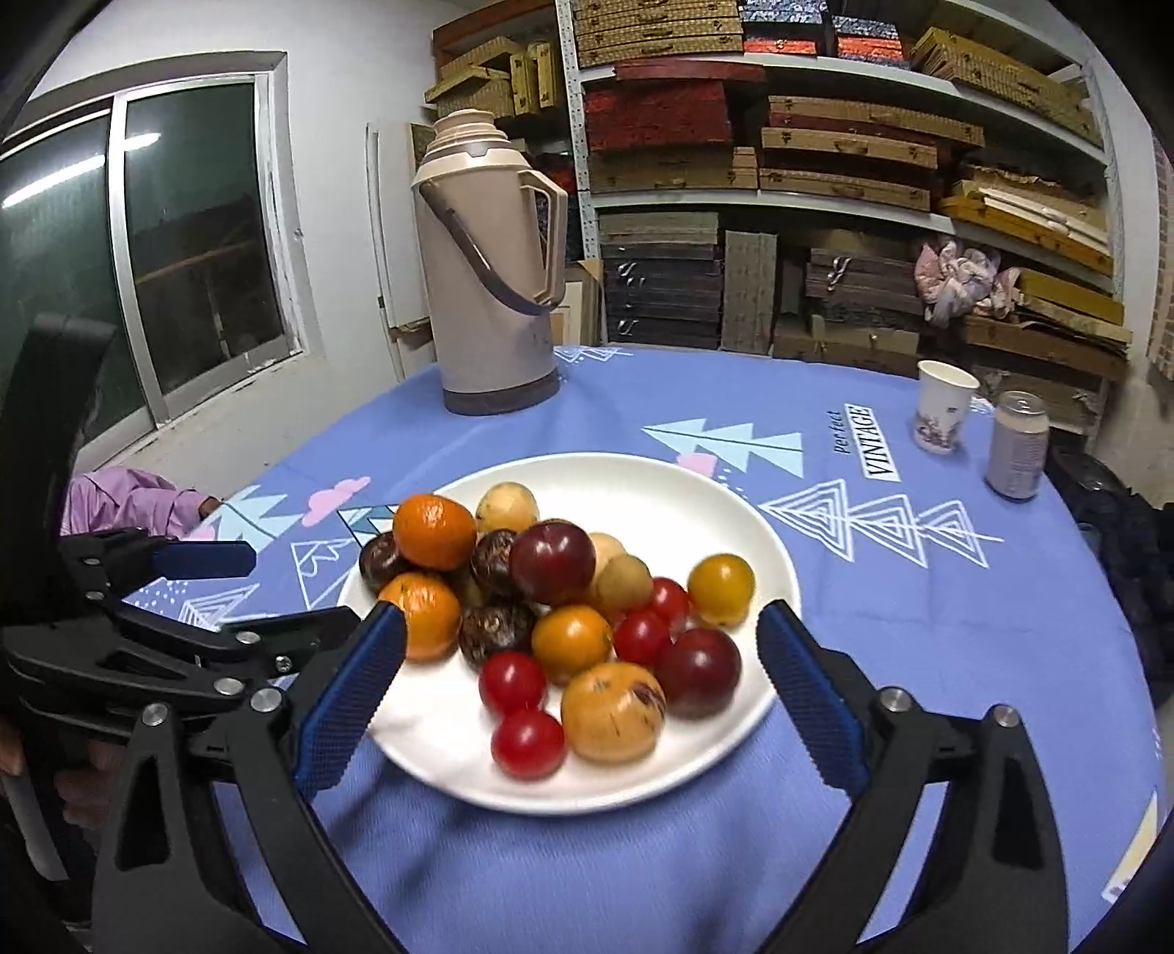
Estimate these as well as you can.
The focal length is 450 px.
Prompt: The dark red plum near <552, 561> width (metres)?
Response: 0.041 metres.

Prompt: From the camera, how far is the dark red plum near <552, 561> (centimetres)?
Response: 19.7 centimetres.

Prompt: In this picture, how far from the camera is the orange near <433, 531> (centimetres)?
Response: 22.0 centimetres.

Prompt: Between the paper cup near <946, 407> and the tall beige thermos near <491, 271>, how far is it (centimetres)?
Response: 49.1 centimetres.

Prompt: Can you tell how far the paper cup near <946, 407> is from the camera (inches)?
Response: 13.2 inches.

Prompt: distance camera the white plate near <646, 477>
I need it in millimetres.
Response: 323 millimetres.

